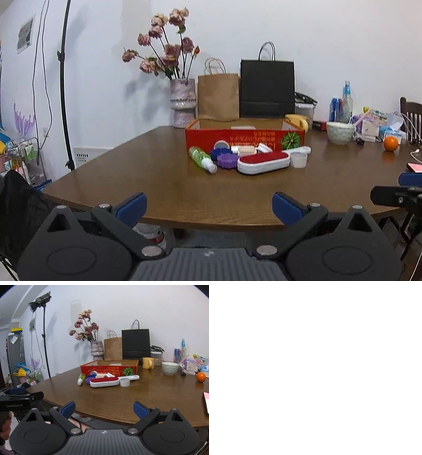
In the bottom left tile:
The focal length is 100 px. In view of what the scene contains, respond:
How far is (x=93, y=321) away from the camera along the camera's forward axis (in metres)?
0.969

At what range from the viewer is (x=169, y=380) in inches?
16.71

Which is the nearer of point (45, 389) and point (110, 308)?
point (45, 389)

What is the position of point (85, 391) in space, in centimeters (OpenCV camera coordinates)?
(-8.0, 5.1, 39.3)

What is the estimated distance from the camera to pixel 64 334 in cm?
121.3

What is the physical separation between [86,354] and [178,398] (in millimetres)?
1074

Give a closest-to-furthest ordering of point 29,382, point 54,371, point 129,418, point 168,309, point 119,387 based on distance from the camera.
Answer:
1. point 129,418
2. point 119,387
3. point 168,309
4. point 54,371
5. point 29,382

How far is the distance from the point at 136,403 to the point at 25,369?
2627mm

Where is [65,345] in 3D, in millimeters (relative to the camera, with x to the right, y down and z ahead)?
(-561, -485, 1260)

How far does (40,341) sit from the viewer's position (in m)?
1.519

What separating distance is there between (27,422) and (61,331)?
1.495 m

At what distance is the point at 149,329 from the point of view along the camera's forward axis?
0.763m

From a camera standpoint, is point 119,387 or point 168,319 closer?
point 119,387

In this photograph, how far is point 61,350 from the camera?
1.323 meters

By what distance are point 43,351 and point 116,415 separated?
187.2 cm

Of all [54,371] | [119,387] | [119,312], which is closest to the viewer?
[119,387]

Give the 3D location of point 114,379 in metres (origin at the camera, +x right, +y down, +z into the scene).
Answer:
(0.041, 0.000, 0.425)

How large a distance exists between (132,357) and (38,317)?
6.793ft

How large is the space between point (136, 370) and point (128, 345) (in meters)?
0.427

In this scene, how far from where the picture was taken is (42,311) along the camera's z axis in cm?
126.0

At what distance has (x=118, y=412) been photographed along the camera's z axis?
255 millimetres

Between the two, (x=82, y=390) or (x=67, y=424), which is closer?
(x=67, y=424)

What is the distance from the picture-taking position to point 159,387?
0.366 m
